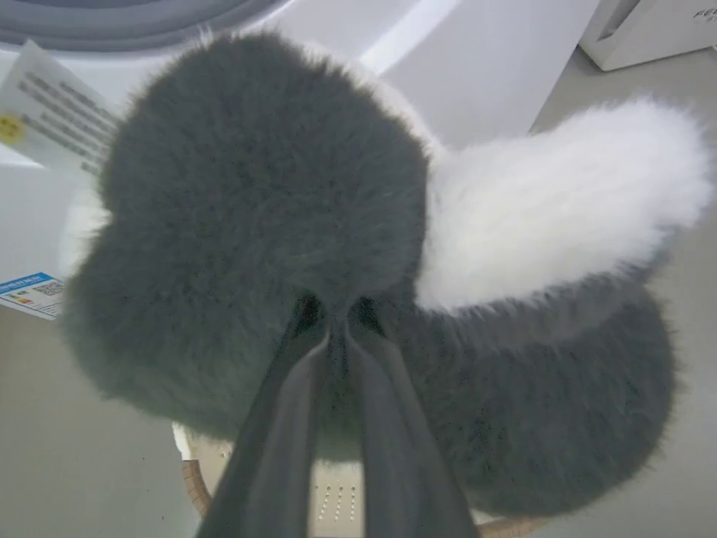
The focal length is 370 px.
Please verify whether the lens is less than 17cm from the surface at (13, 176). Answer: No
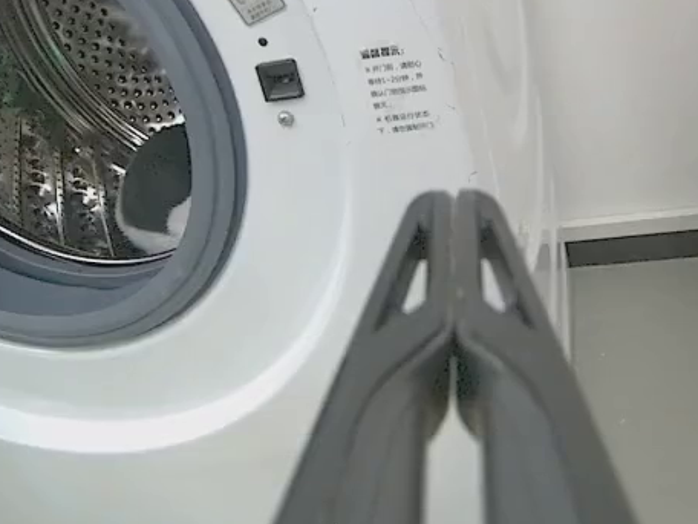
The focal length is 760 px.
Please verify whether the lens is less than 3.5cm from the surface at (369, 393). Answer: No
